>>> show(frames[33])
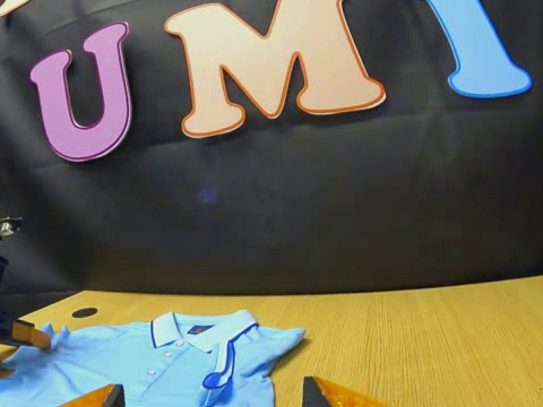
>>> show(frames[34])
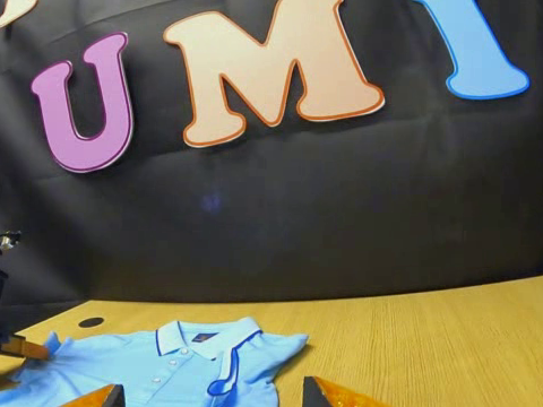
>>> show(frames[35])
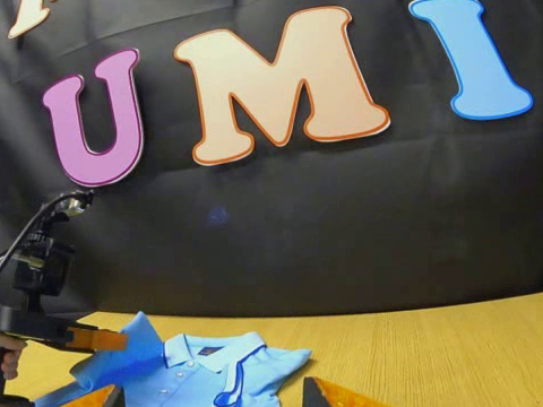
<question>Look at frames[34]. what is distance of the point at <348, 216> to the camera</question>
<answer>Roughly 618 millimeters.</answer>
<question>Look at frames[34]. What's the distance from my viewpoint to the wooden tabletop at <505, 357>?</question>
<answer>Roughly 323 millimeters.</answer>
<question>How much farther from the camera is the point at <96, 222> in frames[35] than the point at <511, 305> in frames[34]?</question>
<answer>285 millimeters.</answer>
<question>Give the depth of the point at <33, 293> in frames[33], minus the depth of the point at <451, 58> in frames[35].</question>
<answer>184 millimeters.</answer>
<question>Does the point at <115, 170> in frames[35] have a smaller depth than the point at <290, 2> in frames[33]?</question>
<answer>No.</answer>
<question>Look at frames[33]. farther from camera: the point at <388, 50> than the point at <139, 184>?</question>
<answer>No.</answer>
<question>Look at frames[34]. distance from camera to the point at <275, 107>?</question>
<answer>Roughly 622 millimeters.</answer>
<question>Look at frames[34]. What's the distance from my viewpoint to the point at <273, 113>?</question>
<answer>Roughly 624 millimeters.</answer>
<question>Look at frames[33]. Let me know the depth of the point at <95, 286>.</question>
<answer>Roughly 733 millimeters.</answer>
